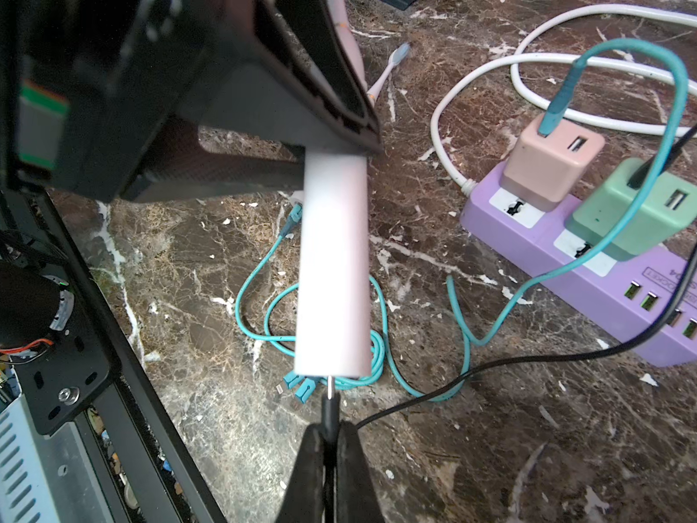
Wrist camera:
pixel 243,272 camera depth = 0.255 meters
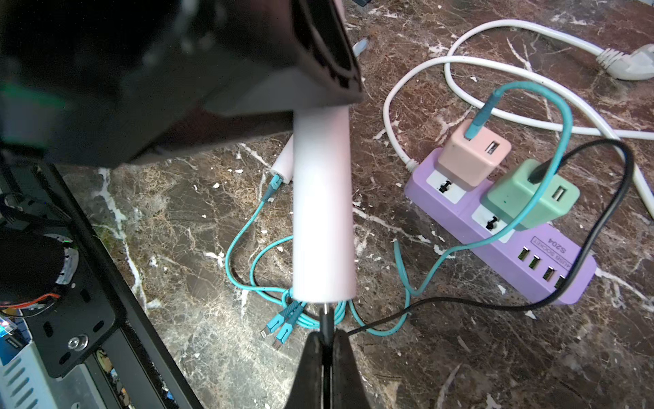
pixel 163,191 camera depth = 0.270 meters
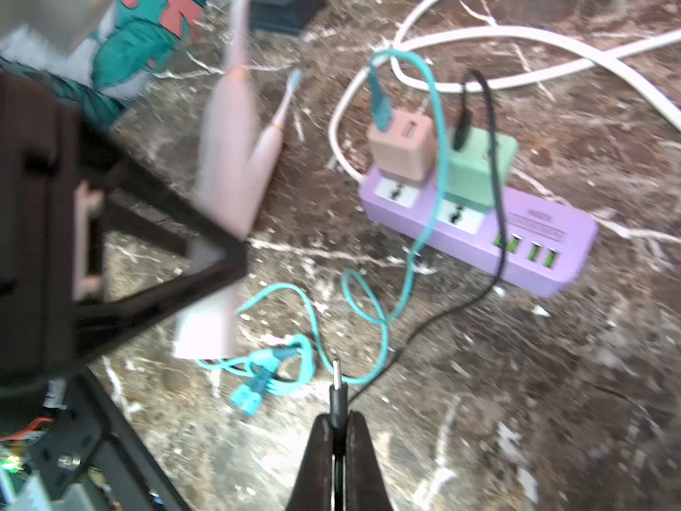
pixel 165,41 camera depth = 0.520 meters
